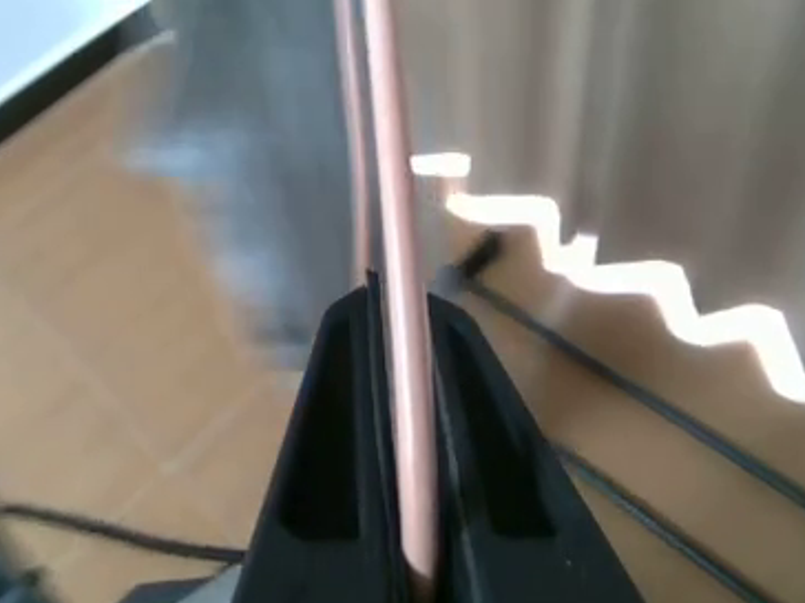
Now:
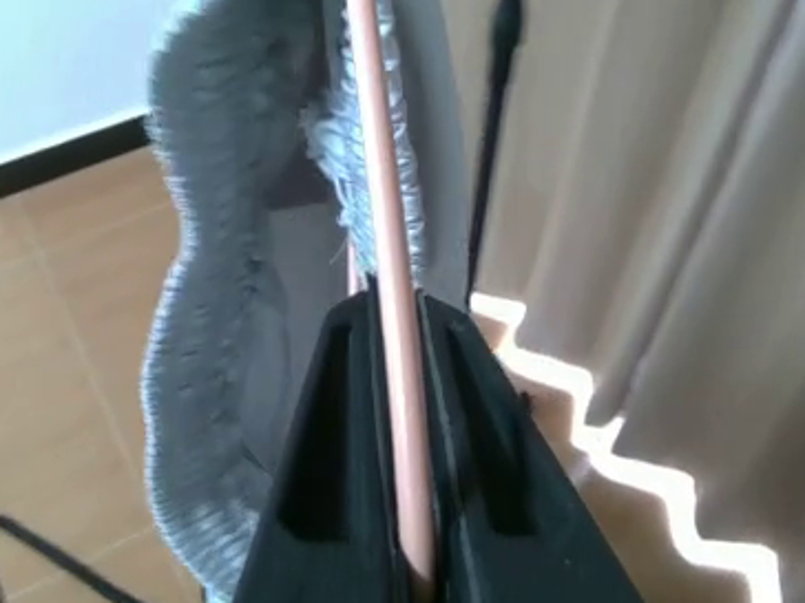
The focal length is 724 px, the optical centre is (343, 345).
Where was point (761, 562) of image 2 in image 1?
[762, 321]
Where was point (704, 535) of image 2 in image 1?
[702, 312]
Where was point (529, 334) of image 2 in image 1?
[477, 179]
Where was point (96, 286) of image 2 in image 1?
[39, 262]
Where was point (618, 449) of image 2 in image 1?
[599, 262]
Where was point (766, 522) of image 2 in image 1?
[757, 278]
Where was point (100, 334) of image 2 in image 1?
[58, 307]
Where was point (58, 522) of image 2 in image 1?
[72, 495]
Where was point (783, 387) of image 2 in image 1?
[740, 131]
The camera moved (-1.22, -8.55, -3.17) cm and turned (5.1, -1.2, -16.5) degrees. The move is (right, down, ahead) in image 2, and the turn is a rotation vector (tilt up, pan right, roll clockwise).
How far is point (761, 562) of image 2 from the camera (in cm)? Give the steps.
Same point in image 1: (762, 321)
Lens distortion: small
Without the rotation = (762, 321) rotated by (-5.1, 1.2, 16.5) degrees = (766, 510)
Disparity in y = 510 - 562 = -52 px
Pixels from centre = 510 - 345 = 165 px
Depth = (focal length · move down - pixels from centre · move ahead) / disparity = (724 · (-8.55) - 165 · (-3.17)) / (-52) = (-6190.2 - (-523.05)) / (-52) = -5667.15 / (-52) = 109.0 cm
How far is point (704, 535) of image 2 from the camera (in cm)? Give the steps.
Same point in image 1: (702, 312)
Lens distortion: small
Without the rotation = (702, 312) rotated by (-5.1, 1.2, 16.5) degrees = (708, 483)
Disparity in y = 483 - 535 = -52 px
Pixels from centre = 483 - 345 = 138 px
Depth = (focal length · move down - pixels from centre · move ahead) / disparity = (724 · (-8.55) - 138 · (-3.17)) / (-52) = (-6190.2 - (-437.46)) / (-52) = -5752.74 / (-52) = 110.6 cm
